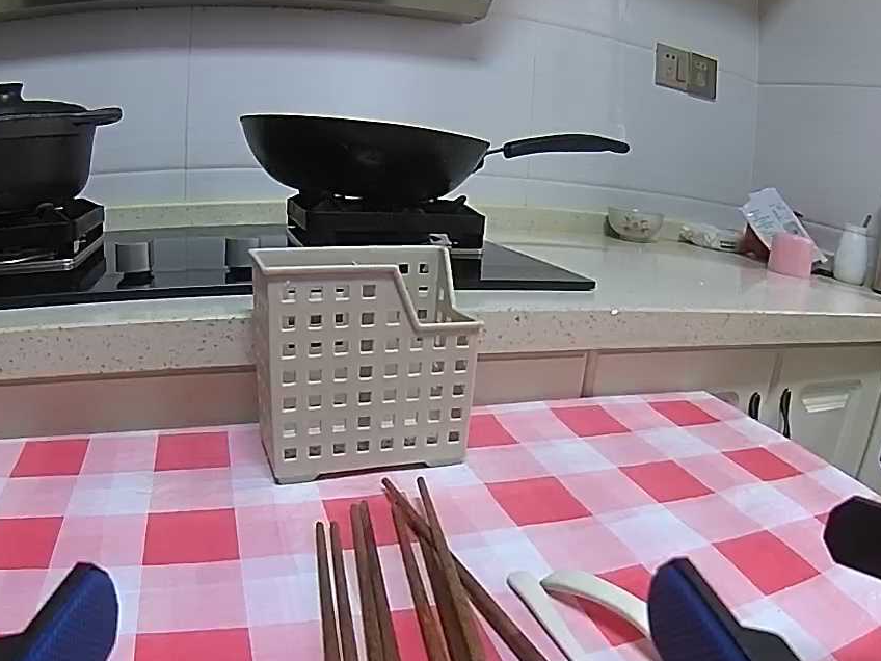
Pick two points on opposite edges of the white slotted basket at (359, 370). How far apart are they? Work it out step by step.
Real span ≈ 14.8 cm
Edge pixels: (257, 367), (476, 354)
Apparent span = sqrt((476 - 257)^2 + (367 - 354)^2) = 219 px
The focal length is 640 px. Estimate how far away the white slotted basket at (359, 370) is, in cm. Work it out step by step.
Depth = focal length * real span / apparent span = 640 * 14.8 / 219 = 43.3 cm
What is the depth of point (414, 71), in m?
1.001
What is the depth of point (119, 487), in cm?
41.1
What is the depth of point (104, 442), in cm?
47.4
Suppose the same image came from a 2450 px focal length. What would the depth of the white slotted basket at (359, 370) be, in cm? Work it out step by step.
Depth = focal length * real span / apparent span = 2450 * 14.8 / 219 = 165.6 cm
